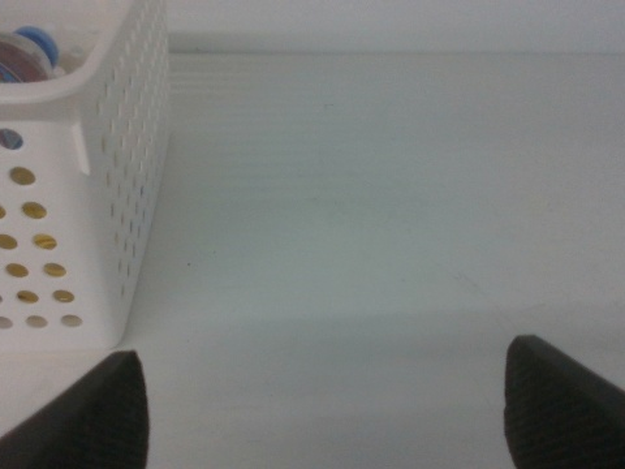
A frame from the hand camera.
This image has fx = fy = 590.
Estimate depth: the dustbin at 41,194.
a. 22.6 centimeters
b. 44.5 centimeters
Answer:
a. 22.6 centimeters
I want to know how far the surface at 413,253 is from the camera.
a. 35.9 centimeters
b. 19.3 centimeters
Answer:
a. 35.9 centimeters
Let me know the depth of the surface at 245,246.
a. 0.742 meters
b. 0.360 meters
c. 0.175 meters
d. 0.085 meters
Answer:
b. 0.360 meters
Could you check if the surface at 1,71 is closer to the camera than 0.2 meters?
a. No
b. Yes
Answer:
a. No
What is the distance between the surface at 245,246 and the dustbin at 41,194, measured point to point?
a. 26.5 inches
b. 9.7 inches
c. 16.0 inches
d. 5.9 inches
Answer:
d. 5.9 inches
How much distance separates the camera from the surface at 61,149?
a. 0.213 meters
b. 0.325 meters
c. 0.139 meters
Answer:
a. 0.213 meters
